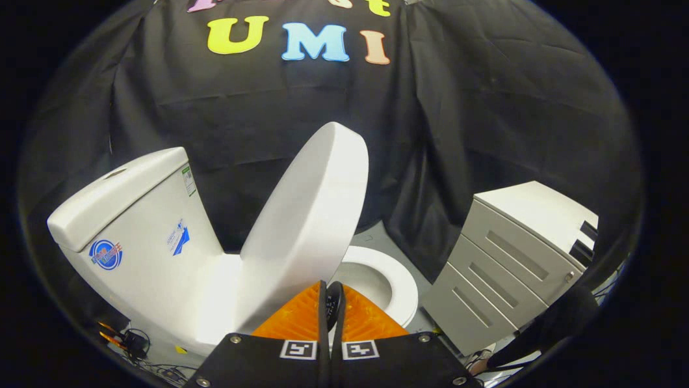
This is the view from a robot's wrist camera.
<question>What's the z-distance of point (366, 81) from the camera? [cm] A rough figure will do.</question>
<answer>approx. 102cm</answer>
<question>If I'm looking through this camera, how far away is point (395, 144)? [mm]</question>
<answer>approx. 1250mm</answer>
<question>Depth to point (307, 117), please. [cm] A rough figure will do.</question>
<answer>approx. 100cm</answer>
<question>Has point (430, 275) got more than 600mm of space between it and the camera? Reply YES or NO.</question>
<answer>YES</answer>
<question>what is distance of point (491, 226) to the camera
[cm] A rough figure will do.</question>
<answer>approx. 42cm</answer>
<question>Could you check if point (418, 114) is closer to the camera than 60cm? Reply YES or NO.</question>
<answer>NO</answer>
